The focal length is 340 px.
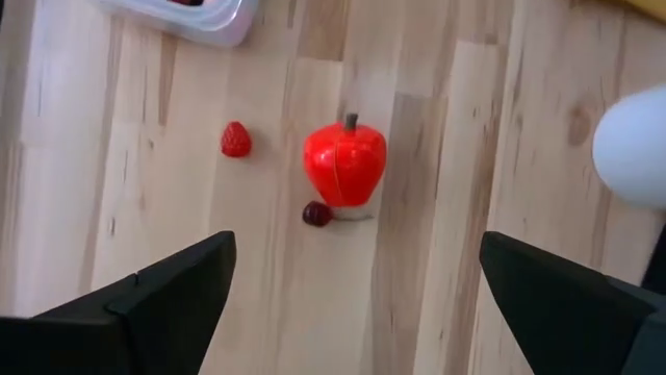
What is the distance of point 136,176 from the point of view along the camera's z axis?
26.3cm

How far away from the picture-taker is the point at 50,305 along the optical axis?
0.262m

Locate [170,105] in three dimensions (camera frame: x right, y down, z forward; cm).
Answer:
(-13.0, -6.7, 26.4)

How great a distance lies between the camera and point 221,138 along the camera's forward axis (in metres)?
0.265

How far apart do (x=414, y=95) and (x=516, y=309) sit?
0.688 feet

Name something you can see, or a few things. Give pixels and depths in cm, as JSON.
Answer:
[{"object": "tiny dark berry", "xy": [317, 215], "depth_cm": 25.5}, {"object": "small strawberry", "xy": [236, 139], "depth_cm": 25.1}]

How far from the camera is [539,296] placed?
8.2 cm

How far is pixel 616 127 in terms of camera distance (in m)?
0.253

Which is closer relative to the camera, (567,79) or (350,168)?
(350,168)

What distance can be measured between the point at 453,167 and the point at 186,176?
0.212 metres

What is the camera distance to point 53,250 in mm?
262

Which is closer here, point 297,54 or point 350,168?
point 350,168

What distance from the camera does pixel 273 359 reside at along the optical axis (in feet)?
0.875

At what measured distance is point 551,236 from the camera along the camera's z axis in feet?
0.892

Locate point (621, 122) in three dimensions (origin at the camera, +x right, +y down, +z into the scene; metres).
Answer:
(0.215, -0.051, 0.250)

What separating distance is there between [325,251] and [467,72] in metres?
0.184

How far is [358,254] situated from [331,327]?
2.44 inches

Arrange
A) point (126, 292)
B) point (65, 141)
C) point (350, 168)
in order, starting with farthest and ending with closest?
point (65, 141)
point (350, 168)
point (126, 292)
